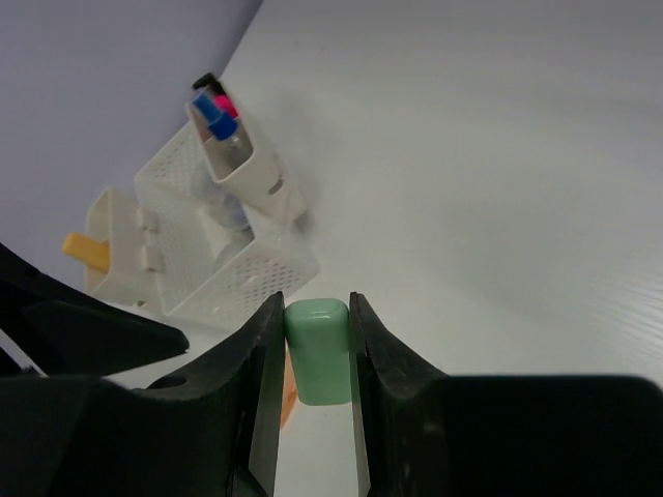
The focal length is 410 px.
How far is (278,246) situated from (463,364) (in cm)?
18.4

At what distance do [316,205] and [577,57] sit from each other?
27.9cm

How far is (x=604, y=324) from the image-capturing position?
0.924 ft

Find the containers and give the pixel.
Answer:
(223, 254)

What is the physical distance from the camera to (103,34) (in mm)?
524

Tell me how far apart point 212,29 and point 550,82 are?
49.8 cm

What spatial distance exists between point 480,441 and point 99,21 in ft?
2.142

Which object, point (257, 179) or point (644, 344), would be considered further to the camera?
point (257, 179)

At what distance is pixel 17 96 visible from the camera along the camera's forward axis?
19.08 inches

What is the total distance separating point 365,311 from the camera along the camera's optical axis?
0.409 feet

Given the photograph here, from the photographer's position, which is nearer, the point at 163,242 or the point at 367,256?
the point at 367,256

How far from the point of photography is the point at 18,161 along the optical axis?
50.8cm

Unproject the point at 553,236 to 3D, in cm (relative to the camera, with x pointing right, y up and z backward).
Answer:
(17.1, 1.2, -31.7)

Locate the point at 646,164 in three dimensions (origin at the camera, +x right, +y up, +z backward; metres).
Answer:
(0.232, 0.065, -0.299)

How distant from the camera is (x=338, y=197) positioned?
1.445 feet

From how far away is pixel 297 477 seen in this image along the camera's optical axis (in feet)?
1.190

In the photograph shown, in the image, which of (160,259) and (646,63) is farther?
(160,259)

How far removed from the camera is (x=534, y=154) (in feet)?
1.132
